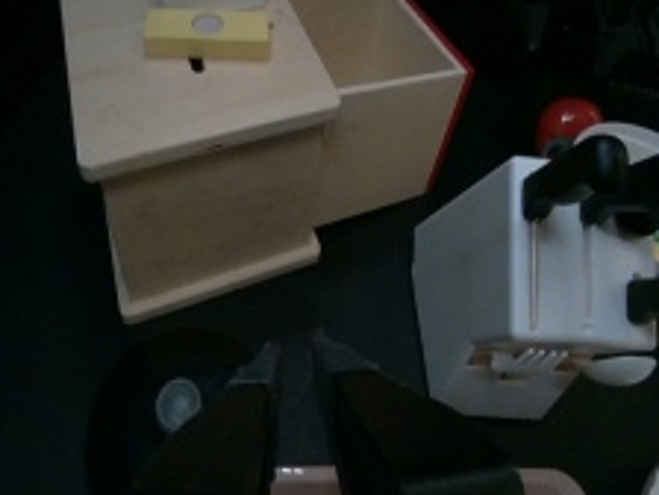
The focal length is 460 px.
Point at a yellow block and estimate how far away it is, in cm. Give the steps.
Pixel: (169, 33)
Edges: (145, 35), (269, 35)
Size in pixels = 269 - 145 = 124 px
Physical size ≈ 7.1 cm
Distance from the camera = focal length × physical size / size in pixels = 460 × 7.1 / 124 = 26.3 cm
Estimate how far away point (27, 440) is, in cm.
26.5
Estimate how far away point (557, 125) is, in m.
0.399
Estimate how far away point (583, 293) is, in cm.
20.9
